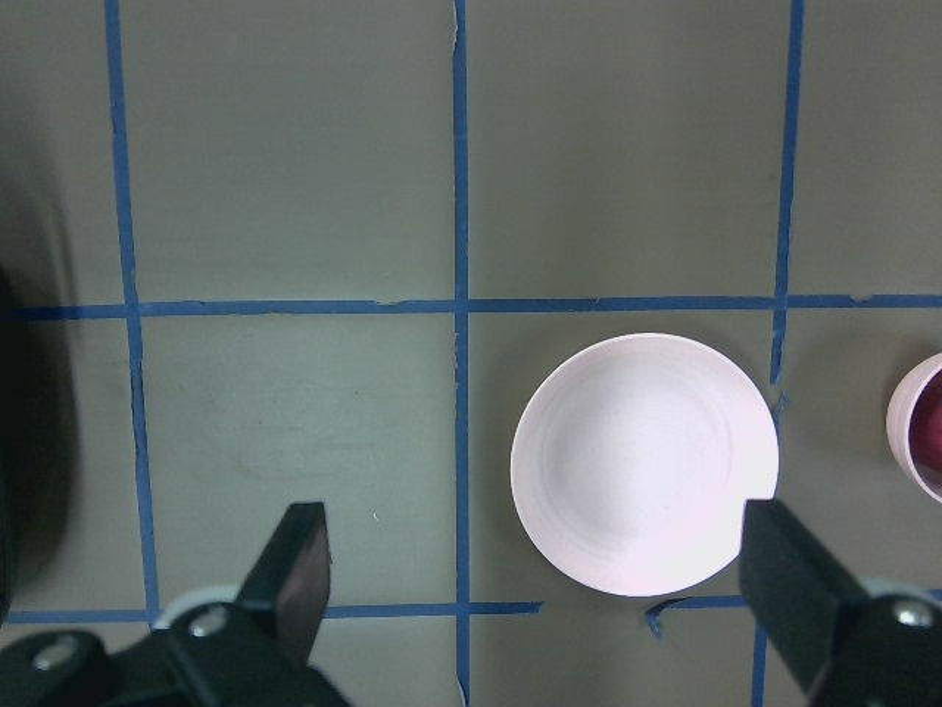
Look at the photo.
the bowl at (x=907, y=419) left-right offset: right: 28.6 cm
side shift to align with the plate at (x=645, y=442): right: 10.4 cm
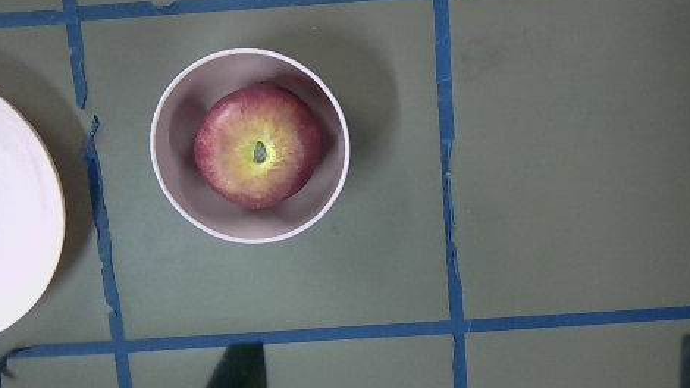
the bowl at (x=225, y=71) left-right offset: left: 13.5 cm
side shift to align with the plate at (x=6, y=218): left: 29.8 cm
